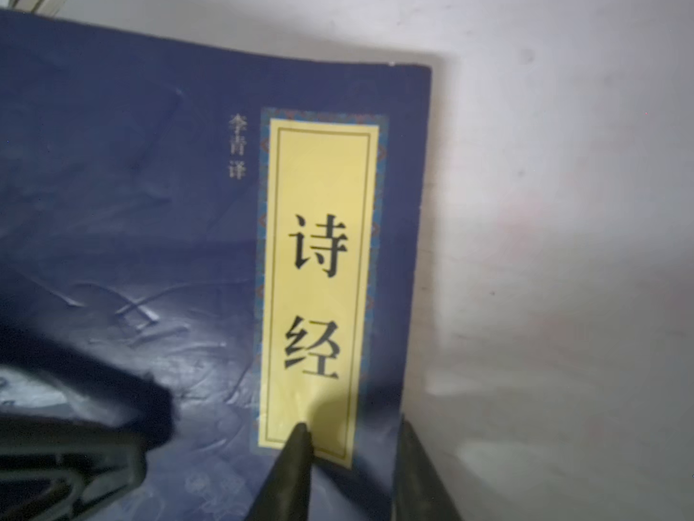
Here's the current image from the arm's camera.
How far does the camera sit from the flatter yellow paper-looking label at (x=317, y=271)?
About 3.5 in
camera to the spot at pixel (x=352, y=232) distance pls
About 3.4 in
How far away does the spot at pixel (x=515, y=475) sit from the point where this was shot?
About 3.1 in
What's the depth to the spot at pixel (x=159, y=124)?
About 3.4 in
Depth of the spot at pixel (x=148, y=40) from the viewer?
About 3.3 in
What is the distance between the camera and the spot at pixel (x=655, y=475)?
About 2.6 in
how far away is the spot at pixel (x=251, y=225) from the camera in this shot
About 3.6 in
